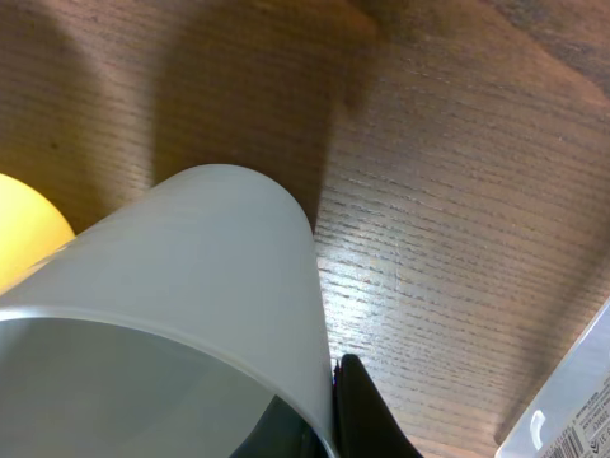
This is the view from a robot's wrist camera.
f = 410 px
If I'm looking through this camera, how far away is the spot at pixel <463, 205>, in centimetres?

13.4

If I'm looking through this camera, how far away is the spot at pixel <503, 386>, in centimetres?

17.3

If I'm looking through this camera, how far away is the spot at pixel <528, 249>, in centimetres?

14.0

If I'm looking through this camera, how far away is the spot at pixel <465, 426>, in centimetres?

18.8

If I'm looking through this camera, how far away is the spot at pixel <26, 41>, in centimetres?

11.9

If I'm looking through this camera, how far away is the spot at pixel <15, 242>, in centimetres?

12.4

